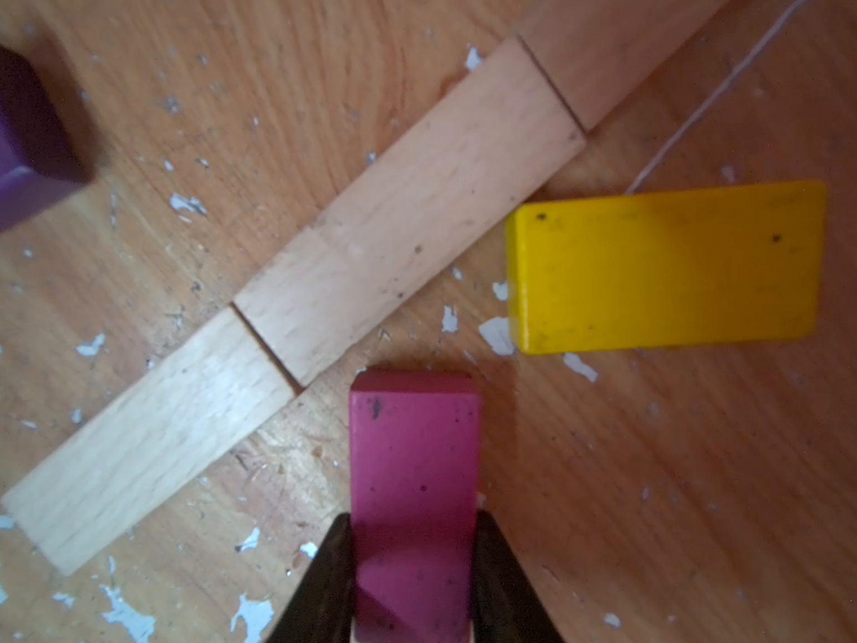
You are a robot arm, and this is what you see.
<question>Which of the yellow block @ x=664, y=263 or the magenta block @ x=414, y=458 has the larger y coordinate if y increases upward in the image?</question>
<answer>The yellow block</answer>
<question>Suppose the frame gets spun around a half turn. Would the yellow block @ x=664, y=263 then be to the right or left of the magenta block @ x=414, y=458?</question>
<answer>Left</answer>
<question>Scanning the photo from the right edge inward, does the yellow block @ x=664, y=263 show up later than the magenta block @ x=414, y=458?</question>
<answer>No</answer>
